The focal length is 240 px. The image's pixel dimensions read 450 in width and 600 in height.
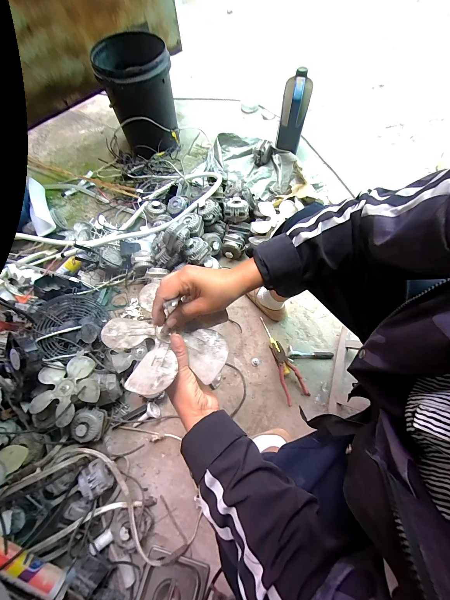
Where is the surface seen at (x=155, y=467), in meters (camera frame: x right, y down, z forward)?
(-0.202, 0.485, 0.695)

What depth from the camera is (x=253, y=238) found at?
886mm

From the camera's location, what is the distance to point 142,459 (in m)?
0.704

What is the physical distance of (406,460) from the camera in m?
0.219

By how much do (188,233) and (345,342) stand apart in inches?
24.13

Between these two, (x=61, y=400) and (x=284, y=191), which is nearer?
(x=61, y=400)

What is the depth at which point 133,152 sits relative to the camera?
1146 mm

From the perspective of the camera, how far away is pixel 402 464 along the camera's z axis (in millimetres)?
218

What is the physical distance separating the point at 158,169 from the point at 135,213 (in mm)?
266

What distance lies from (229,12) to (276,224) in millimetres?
1933

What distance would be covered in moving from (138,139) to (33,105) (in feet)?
1.567

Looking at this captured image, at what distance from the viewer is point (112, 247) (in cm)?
94.4

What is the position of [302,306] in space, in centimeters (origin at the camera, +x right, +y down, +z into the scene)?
(28.3, 2.3, 87.2)

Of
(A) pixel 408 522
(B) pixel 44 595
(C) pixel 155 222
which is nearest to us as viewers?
(A) pixel 408 522

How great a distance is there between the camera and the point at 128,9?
0.997 meters

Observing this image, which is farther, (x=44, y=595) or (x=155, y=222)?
(x=155, y=222)

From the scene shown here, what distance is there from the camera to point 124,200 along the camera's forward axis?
1026 mm

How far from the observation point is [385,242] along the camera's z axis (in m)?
0.271

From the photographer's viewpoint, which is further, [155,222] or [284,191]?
[284,191]

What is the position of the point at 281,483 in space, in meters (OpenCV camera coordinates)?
(0.068, 0.220, 0.287)

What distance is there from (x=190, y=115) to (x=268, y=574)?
1.731 metres

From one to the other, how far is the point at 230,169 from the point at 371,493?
1.153 meters

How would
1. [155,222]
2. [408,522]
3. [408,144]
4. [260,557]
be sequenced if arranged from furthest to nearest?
[408,144] → [155,222] → [260,557] → [408,522]
